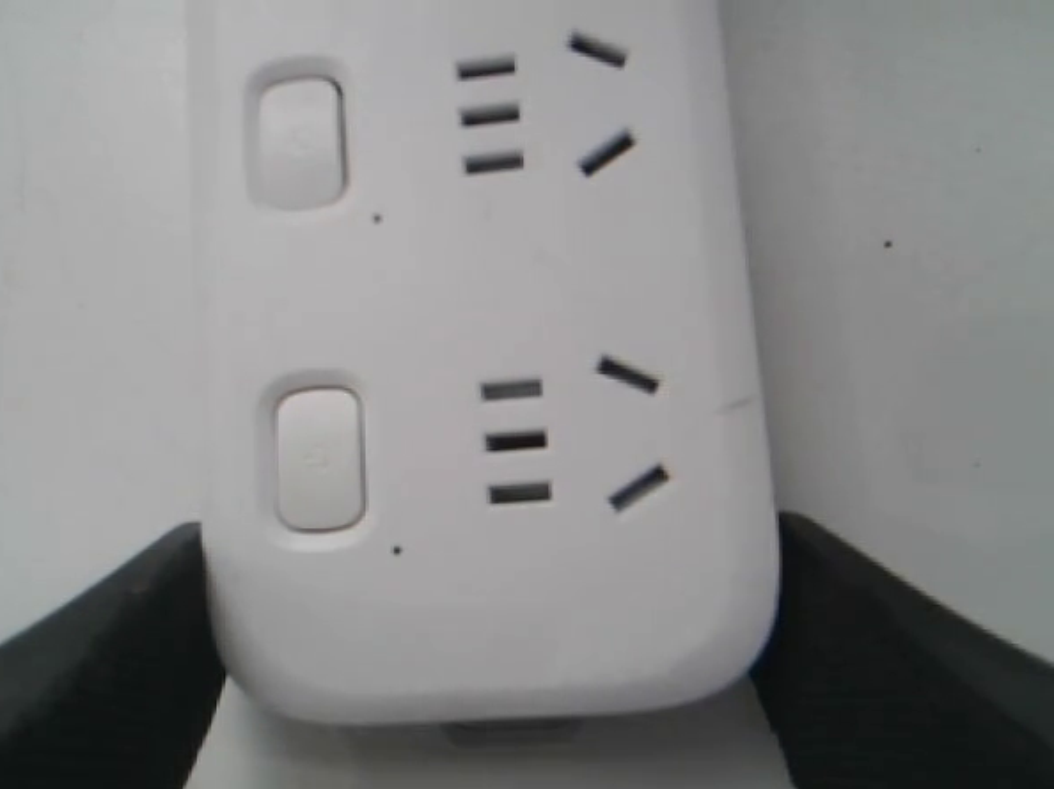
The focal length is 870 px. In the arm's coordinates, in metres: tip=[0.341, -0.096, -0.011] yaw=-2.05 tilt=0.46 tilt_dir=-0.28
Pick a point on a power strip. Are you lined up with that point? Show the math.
Power strip: pixel (492, 506)
Going straight down, the gripper lands at: (495, 618)
Gap right in the image ≈ 0.002 m
Gap up in the image ≈ 0.017 m
Image right, in the arm's axes = (cos(yaw), sin(yaw)) = (cos(-2.05), sin(-2.05)) = (-0.461, -0.887)
Image up, in the arm's axes = (-sin(yaw), cos(yaw)) = (0.887, -0.461)
Move = gap right × image right + gap up × image up = 0.002 × (-0.461, -0.887) + 0.017 × (0.887, -0.461) = (0.014, -0.010) m
Target = tip + move = (0.341, -0.096) + (0.014, -0.010) = (0.355, -0.106) m
Length of the move = √(0.014² + (-0.010)²) = 0.017 m
Lined up (within 0.02 m)? 0.017 < 0.02, so yes
